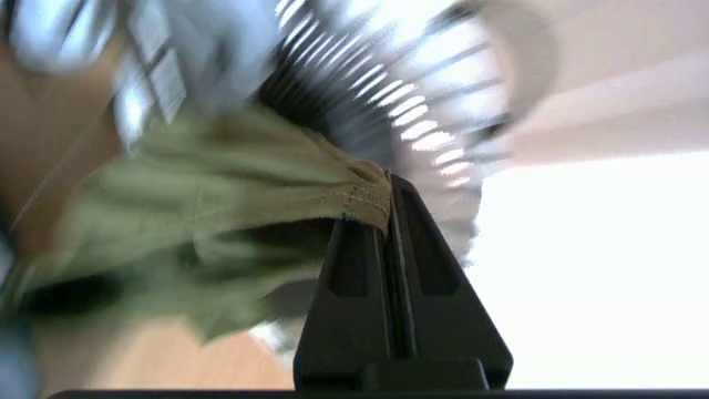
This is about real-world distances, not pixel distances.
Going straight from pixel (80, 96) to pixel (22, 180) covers 5.7 inches.
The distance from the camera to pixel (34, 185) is 20.6 inches.
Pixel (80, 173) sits 21.6 inches from the camera.
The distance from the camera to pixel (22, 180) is 20.3 inches.
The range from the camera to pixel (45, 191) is 20.8 inches.
